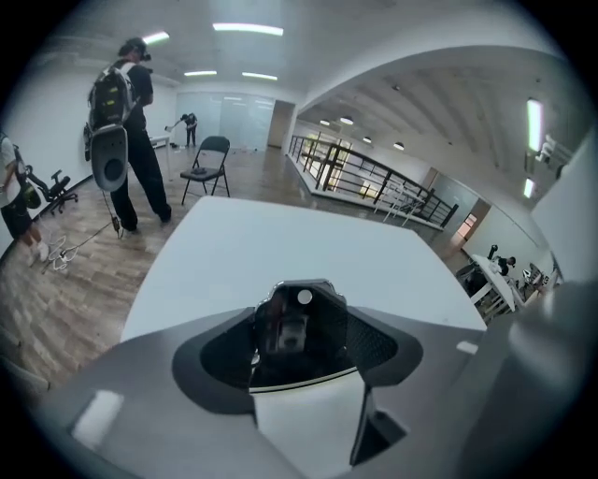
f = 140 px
Given the white table at (280, 243) and the point at (182, 192), return the one closer to the camera. The white table at (280, 243).
